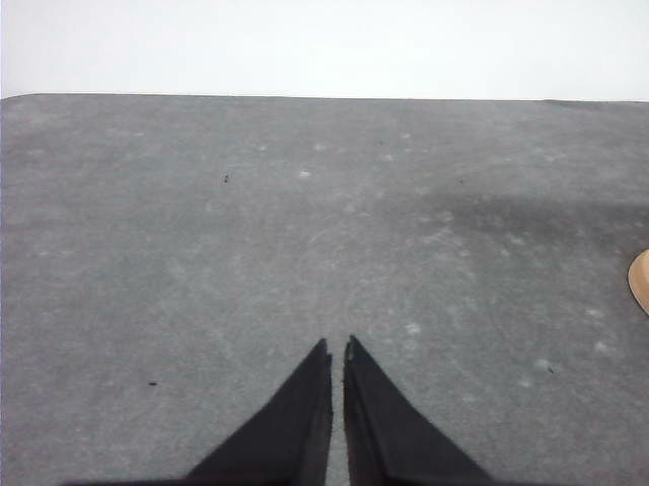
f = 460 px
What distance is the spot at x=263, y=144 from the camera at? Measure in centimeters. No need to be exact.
54 cm
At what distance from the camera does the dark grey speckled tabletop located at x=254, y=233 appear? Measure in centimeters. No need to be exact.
38 cm
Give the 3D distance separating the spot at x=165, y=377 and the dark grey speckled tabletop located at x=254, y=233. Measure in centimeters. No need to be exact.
15 cm
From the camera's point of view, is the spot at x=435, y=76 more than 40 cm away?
yes
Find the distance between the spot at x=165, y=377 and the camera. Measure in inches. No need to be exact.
10 in
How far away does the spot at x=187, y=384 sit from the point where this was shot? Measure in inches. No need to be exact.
10 in
